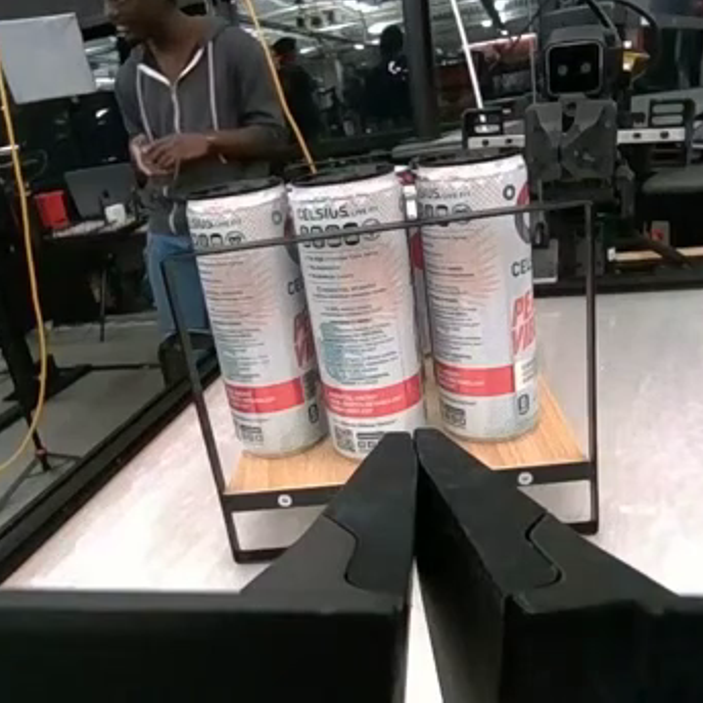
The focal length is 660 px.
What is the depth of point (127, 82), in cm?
194.6
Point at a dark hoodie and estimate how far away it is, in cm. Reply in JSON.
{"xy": [217, 99], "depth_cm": 183.5}
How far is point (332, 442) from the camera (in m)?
0.384
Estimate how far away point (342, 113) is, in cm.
348.2
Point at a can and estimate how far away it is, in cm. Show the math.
Position in the image: (344, 201)
Opposite edges: (312, 321), (413, 303)
Size in pixels = √((413 − 312)² + (321 − 303)²) = 103 px
Physical size ≈ 5.3 cm
Distance from the camera = focal length × physical size / size in pixels = 660 × 5.3 / 103 = 34.0 cm
